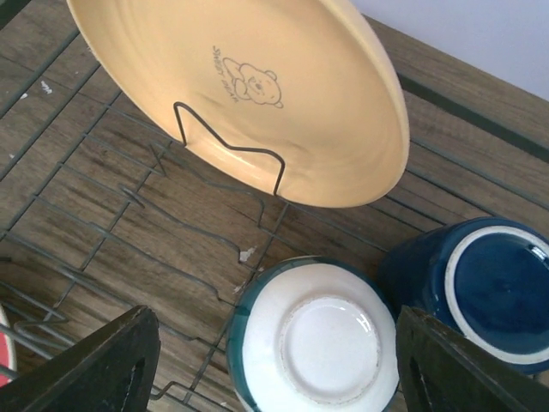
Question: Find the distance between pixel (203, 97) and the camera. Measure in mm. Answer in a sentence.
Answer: In this image, the depth of pixel (203, 97) is roughly 225 mm.

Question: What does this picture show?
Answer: Dishes sit in a dark wire rack on a wooden surface, with the black fingers of a gripper at the bottom edge.

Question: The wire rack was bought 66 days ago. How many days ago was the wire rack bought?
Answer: 66 days ago

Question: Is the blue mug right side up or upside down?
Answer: The blue mug is upside down.

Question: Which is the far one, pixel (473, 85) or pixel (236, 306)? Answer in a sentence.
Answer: Ranking pixel (473, 85) and pixel (236, 306) by depth, the farther comes out as pixel (473, 85).

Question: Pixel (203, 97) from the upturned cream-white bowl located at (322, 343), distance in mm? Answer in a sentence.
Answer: From pixel (203, 97) to the upturned cream-white bowl located at (322, 343) it is 170 mm.

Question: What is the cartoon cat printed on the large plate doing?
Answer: It's a bear, not a cat.

